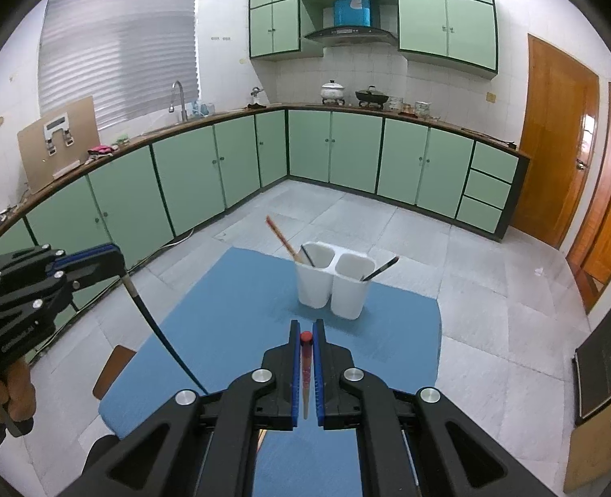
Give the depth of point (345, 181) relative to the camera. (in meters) 2.22 m
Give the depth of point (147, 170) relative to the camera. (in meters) 1.22 m
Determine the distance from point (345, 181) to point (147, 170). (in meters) 1.65 m
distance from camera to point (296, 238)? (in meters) 1.65 m
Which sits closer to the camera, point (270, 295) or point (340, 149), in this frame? point (270, 295)
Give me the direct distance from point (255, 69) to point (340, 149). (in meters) 1.41 m
